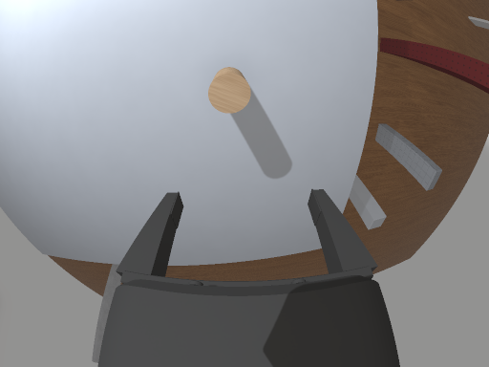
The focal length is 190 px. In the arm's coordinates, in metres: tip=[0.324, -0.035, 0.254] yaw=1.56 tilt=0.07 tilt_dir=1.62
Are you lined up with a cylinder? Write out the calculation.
Cylinder: pixel (229, 91)
Going straight down, the gripper lands at: (234, 104)
Gap right in the image ≈ -0.006 m
Gap up in the image ≈ 0.039 m
Image right, in the arm's axes = (cos(yaw), sin(yaw)) = (cos(1.56), sin(1.56)) = (0.011, 1.000)
Image up, in the arm's axes = (-sin(yaw), cos(yaw)) = (-1.000, 0.011)
Move = gap right * image right + gap up * image up = -0.006 * (0.011, 1.000) + 0.039 * (-1.000, 0.011) = (-0.039, -0.006) m
Goal = tip + move = (0.324, -0.035) + (-0.039, -0.006) = (0.285, -0.041) m
Distance to move = sqrt((-0.039)^2 + (-0.006)^2) = 0.039 m
Lined up (within 0.02 m)? 0.039 >= 0.02, so no
